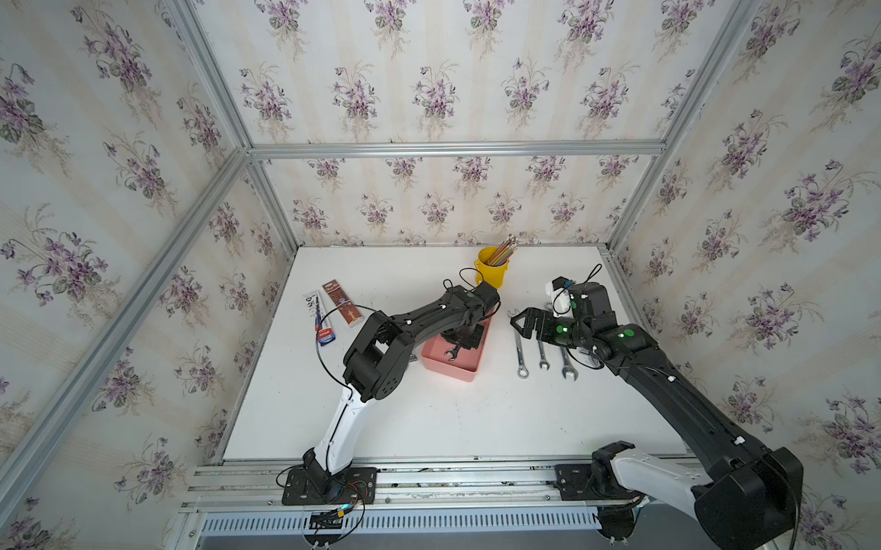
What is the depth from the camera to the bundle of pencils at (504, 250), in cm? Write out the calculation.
Edges: (494, 266), (514, 235)
True size ≈ 11.3 cm
Size in the image = √((514 - 494)² + (266 - 235)²) = 37 px
Focal length ≈ 340 px
Distance from the camera = focal length × true size / size in the image = 340 × 11.3 / 37 = 103.8 cm
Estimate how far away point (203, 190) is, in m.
0.801
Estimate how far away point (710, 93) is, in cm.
83.9
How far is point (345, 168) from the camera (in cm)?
102.8
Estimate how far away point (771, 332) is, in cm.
70.0
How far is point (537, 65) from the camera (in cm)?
83.5
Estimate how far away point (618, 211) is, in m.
1.168
